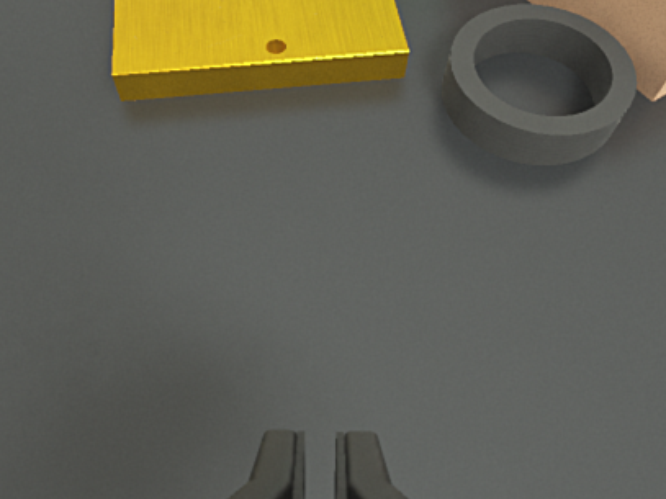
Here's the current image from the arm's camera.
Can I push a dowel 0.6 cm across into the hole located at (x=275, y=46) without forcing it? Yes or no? Yes.
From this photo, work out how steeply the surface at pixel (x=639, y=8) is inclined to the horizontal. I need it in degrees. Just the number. 90
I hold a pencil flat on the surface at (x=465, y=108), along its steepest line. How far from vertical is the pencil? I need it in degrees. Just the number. 1
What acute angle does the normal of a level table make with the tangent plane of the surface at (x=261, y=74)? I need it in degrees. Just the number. 0
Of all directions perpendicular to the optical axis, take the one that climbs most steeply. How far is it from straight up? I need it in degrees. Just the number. 58
